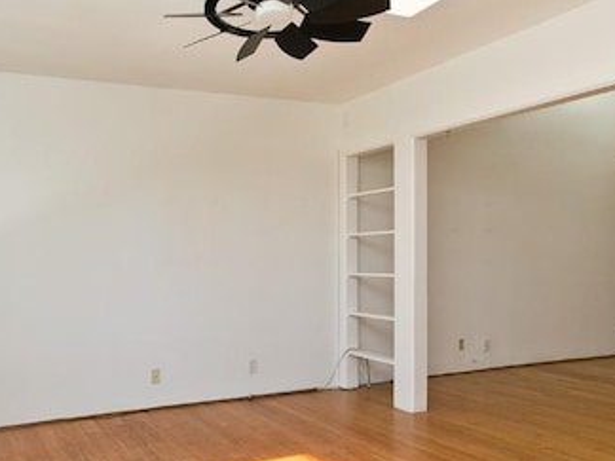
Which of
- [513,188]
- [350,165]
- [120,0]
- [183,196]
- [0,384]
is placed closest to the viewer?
[120,0]

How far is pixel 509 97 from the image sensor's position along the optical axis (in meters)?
4.00

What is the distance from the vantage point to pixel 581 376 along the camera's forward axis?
6261mm

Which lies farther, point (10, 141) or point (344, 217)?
point (344, 217)

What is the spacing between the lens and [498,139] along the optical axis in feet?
21.2

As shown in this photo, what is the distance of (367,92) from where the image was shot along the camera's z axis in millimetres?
5159

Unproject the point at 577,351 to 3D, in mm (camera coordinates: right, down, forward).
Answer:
(3030, 1423, 7091)

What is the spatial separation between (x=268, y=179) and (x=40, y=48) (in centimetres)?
227

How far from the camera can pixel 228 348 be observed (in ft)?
15.8

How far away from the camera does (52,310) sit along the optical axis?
13.1ft

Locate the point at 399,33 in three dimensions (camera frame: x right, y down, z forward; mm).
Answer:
(549, -1256, 3784)

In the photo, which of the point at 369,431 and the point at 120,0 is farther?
the point at 369,431

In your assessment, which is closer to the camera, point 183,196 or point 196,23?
point 196,23

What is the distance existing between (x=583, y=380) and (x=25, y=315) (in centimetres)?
535

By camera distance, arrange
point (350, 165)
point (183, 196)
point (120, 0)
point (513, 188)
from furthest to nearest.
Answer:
point (513, 188)
point (350, 165)
point (183, 196)
point (120, 0)

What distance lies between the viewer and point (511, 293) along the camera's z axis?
21.4 ft

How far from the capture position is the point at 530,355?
22.0 ft

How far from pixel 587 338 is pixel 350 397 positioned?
3.51 meters

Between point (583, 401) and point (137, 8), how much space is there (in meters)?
4.82

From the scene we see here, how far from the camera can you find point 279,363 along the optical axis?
509 cm

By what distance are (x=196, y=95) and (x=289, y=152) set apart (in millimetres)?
1018

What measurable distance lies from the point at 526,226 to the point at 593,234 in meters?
1.09

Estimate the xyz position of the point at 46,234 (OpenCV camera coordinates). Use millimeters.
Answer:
(-2019, 27, 4006)
